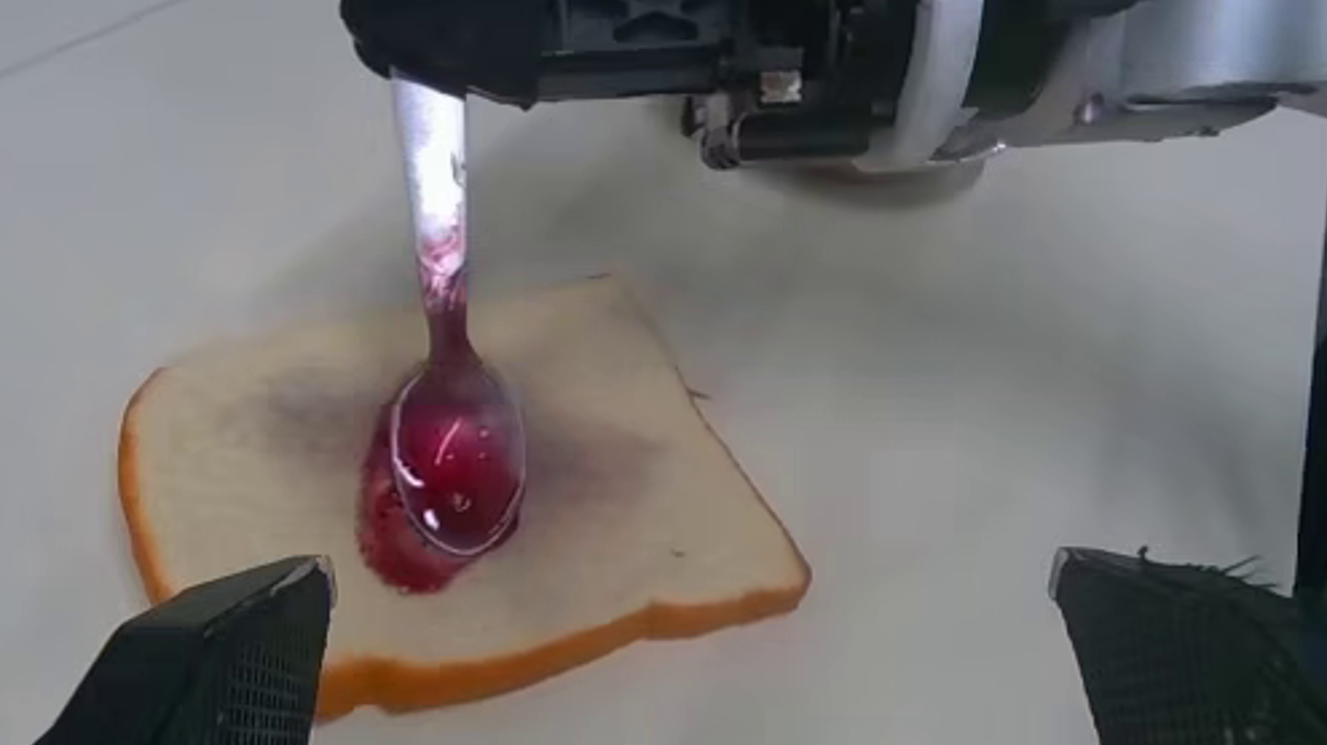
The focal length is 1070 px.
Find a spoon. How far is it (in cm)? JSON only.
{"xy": [459, 443], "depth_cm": 22.0}
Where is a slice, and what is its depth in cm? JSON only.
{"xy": [650, 537], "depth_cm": 23.6}
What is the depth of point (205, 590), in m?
0.087
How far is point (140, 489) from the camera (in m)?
0.211
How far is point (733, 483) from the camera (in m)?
0.253
